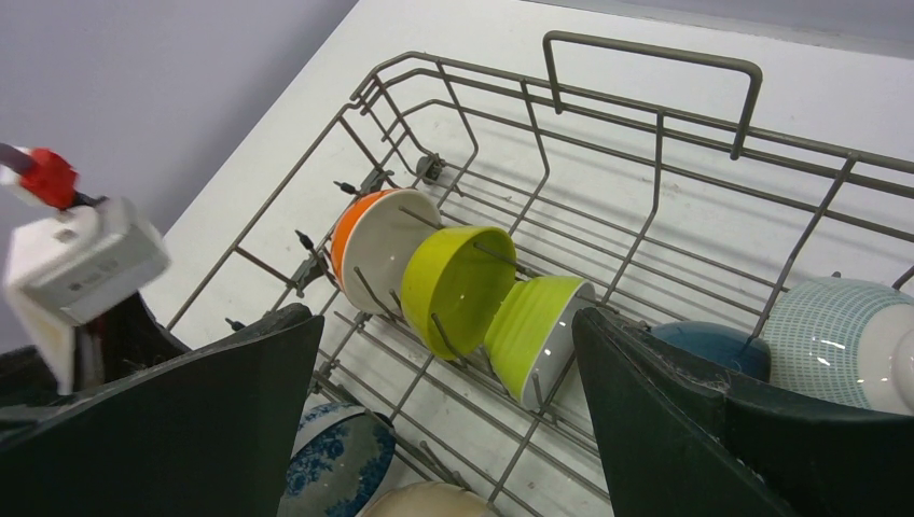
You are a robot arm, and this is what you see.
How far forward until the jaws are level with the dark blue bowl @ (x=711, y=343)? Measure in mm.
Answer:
54
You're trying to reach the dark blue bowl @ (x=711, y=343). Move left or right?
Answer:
right
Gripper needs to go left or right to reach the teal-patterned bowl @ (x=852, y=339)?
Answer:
right
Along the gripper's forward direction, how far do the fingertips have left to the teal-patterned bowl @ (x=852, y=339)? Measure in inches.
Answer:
1.8
